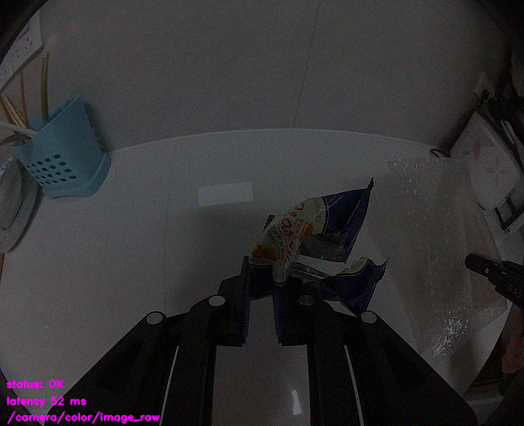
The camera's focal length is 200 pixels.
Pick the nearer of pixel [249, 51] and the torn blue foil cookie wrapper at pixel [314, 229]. torn blue foil cookie wrapper at pixel [314, 229]
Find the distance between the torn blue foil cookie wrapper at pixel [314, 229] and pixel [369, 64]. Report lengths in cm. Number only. 30.7
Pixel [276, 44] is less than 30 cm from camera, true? yes
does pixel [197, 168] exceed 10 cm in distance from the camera yes
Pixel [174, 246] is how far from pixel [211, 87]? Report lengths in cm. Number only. 21.0
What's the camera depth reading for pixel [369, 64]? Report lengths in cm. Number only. 21.6
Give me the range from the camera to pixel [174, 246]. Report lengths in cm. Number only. 19.4
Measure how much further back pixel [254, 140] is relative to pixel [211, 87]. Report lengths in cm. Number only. 6.5
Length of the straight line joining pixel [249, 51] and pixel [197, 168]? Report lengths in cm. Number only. 17.3
